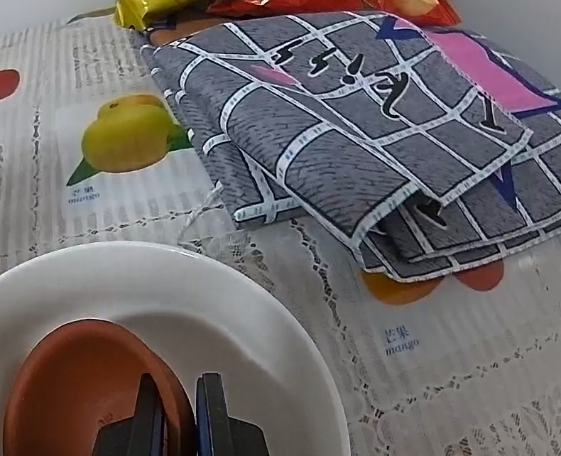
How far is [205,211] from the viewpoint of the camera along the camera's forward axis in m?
0.210

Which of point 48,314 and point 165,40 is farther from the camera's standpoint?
point 165,40

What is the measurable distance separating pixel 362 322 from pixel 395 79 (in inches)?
5.86

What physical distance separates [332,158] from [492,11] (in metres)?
0.425

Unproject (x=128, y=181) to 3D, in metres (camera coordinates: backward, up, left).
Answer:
(-0.220, 0.026, 0.079)

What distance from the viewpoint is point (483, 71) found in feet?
0.858

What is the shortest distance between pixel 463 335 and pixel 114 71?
28.3cm

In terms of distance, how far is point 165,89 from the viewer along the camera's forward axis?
0.259 metres

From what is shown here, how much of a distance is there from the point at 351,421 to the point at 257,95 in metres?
0.137

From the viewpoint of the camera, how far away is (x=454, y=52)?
265 mm

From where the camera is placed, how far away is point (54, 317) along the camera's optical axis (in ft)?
0.390

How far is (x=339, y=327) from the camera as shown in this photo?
0.177 m

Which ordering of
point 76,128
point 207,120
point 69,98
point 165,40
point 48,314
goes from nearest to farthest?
point 48,314 < point 207,120 < point 76,128 < point 69,98 < point 165,40

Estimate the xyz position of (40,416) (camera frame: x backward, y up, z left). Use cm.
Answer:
(-10.5, -5.5, 6.9)

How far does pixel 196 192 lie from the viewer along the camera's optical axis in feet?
0.719

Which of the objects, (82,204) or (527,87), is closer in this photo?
(82,204)

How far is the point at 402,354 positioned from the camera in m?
0.173

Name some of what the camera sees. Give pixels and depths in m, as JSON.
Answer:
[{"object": "folded grey checked cloth", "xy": [385, 126], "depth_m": 0.217}, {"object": "white plate", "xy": [243, 310], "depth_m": 0.119}, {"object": "orange-brown bowl", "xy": [72, 403], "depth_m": 0.111}]
